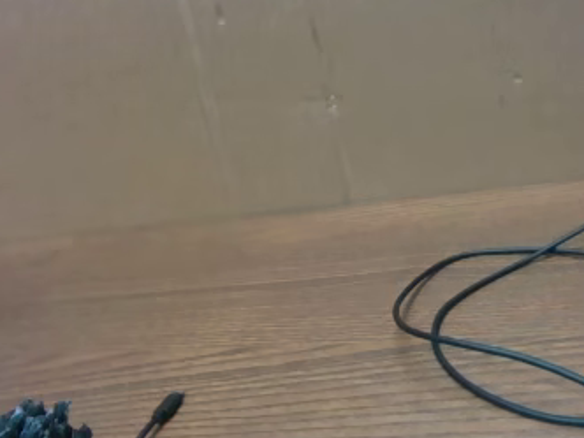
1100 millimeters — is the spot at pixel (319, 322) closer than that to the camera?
Yes
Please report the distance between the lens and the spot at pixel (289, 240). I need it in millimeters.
The spot at pixel (289, 240) sits about 605 millimeters away.
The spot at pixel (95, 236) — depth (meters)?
That's 0.756 meters.
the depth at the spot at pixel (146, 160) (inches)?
It's roughly 27.9 inches from the lens.
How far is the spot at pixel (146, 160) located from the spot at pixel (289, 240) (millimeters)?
220 millimeters
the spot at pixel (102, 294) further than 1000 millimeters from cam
No
